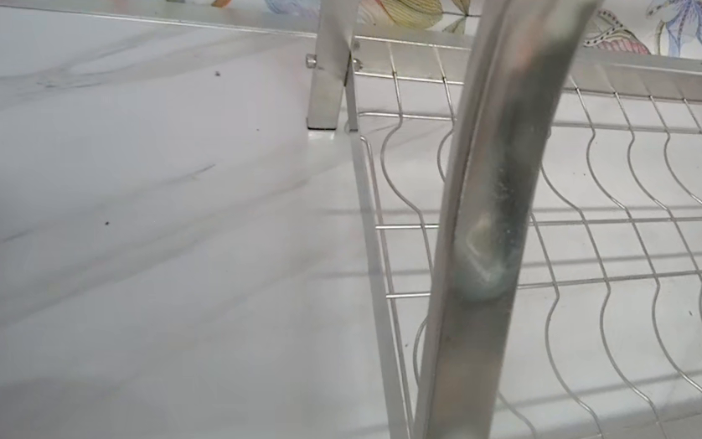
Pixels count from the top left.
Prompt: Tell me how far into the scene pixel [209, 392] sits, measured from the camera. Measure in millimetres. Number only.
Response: 317

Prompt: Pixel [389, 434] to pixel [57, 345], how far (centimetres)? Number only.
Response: 16.4

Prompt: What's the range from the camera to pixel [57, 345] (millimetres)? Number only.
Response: 324

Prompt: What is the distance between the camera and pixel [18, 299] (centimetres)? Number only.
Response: 33.4

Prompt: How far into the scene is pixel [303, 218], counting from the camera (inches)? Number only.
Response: 14.9

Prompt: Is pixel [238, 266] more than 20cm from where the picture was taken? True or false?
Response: True

